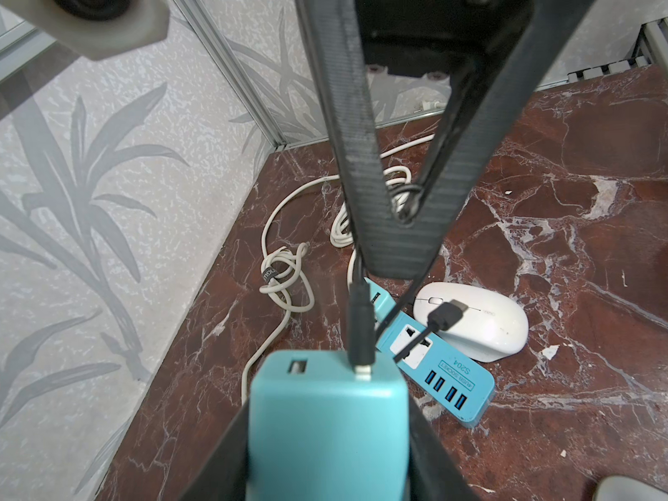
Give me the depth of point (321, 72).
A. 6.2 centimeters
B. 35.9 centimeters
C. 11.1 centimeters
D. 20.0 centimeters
A

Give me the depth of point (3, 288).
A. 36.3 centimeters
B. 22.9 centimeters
A

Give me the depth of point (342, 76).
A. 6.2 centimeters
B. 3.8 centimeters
A

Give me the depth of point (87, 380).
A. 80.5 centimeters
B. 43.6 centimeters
B

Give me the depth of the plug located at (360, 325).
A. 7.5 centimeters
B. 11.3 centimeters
A

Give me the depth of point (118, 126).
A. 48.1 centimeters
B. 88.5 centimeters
A

